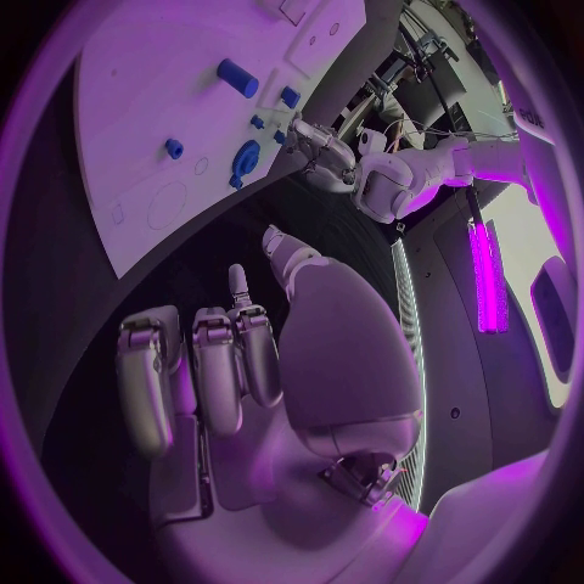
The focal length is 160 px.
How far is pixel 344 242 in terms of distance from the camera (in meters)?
1.526

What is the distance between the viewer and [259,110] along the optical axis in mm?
185

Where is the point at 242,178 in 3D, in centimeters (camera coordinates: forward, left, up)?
(30.7, 9.6, 19.4)

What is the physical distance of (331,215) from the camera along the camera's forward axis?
5.087ft

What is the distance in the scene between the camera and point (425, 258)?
5.643ft

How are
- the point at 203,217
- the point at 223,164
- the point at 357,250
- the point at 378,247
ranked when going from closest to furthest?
1. the point at 223,164
2. the point at 203,217
3. the point at 357,250
4. the point at 378,247

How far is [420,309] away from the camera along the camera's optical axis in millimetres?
1422

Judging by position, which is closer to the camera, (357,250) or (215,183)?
(215,183)

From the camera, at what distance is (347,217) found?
1797 mm

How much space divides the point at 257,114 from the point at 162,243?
22.0 cm

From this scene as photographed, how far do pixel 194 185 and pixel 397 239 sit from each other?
3.021 meters

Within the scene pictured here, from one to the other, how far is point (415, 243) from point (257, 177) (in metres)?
2.660

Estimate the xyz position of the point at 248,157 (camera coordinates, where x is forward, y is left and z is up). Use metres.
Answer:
(0.241, 0.068, 0.187)

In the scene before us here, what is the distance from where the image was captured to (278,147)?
337mm

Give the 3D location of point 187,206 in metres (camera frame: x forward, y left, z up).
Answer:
(0.209, 0.152, 0.105)

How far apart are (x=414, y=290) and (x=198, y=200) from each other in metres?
2.190

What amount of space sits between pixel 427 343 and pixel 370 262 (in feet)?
3.083

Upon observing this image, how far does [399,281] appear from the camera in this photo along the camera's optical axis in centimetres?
191.1

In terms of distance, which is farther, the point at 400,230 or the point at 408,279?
the point at 400,230

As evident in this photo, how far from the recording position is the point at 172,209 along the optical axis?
7.07 inches

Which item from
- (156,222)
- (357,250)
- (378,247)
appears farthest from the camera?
(378,247)

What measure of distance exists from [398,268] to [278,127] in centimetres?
243.4

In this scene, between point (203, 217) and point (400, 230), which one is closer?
point (203, 217)
